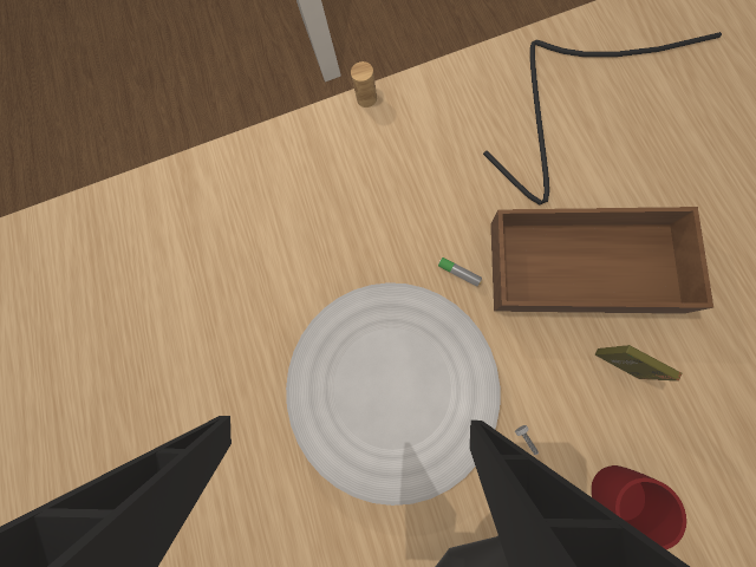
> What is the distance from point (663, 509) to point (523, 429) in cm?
11.6
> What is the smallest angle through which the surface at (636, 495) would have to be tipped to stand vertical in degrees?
90
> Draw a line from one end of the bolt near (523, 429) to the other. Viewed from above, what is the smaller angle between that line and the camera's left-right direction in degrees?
60
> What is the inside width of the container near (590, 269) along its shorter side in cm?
8.3
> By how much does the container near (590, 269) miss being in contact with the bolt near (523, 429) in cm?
10.4
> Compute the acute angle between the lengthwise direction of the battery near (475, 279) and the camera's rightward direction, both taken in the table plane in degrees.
30
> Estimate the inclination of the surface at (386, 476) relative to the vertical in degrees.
70
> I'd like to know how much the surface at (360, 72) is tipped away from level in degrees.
0
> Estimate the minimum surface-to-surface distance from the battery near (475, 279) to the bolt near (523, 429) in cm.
13.4
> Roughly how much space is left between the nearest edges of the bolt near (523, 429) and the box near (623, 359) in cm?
9.2
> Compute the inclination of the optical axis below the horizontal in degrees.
76
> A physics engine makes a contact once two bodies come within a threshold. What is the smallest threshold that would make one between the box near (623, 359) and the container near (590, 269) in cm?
3.4
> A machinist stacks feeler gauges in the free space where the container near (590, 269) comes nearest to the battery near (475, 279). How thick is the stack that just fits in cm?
1.1
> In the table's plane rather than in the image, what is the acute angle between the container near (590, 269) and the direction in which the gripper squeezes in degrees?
1
